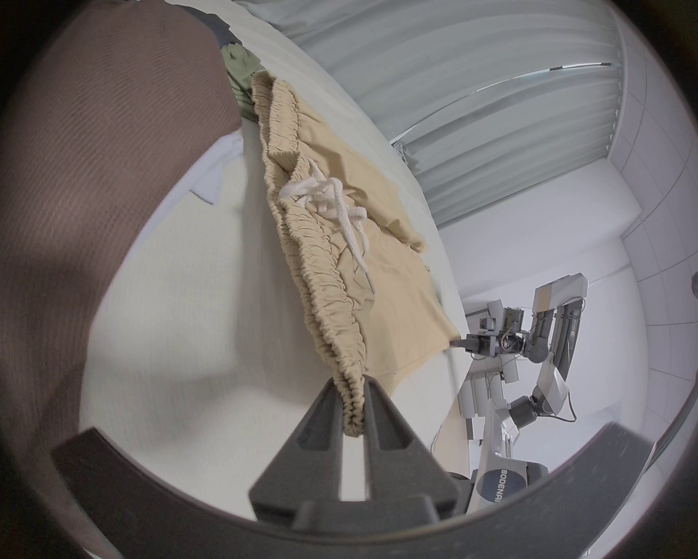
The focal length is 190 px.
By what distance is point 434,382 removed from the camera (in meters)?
0.322

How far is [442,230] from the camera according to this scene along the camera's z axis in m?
2.106

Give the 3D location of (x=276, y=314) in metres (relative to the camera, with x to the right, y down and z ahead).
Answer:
(-0.050, 0.024, 0.127)

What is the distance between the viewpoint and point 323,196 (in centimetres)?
13.1

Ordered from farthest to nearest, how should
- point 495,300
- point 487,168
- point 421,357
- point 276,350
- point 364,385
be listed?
point 495,300 → point 487,168 → point 421,357 → point 276,350 → point 364,385

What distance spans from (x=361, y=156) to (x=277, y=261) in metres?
0.323

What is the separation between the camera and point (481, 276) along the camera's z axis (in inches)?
73.18

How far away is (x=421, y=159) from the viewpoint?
1299 mm

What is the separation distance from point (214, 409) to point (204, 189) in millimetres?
137

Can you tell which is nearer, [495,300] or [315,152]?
[315,152]

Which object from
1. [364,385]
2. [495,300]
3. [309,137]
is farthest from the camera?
[495,300]

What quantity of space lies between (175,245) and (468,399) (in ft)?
9.041

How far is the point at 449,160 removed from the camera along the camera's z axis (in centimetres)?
130.7

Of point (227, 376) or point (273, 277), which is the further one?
point (273, 277)

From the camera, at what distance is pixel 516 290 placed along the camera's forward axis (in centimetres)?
196.1

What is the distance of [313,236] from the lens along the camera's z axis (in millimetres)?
120

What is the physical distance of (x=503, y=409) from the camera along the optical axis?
34.2 centimetres

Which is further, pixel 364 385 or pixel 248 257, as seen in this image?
pixel 248 257

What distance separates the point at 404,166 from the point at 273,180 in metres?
1.352

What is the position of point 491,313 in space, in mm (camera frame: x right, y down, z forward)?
(1684, 393, 1878)

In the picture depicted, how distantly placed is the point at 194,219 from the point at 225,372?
0.095 m

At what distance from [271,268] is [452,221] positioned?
2414 mm

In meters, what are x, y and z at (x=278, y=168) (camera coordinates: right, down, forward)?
(-0.058, -0.092, 0.137)
